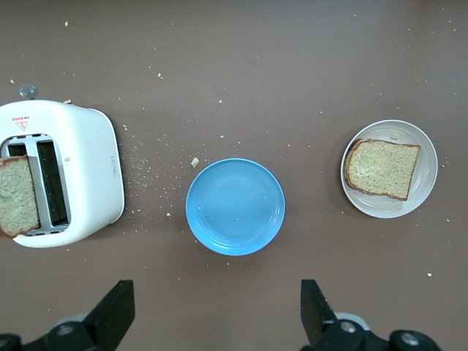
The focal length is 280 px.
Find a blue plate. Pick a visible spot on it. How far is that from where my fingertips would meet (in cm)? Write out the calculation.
Where the fingertips would meet: at (218, 285), depth ≈ 16.4 cm
Blue plate: at (235, 205), depth ≈ 58.5 cm
Ahead = object depth − fingertip depth = 58.5 − 16.4 = 42.1 cm
Right of the fingertips ≈ 0.9 cm
Down from the fingertips ≈ -0.6 cm
Total distance = √(ahead² + right² + down²) = √(42.1² + 0.9² + (-0.6)²) = 42.1 cm
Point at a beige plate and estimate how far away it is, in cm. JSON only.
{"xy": [428, 151], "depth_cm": 56.4}
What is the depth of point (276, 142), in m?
0.58
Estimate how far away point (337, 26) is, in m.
0.55
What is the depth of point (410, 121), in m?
0.58
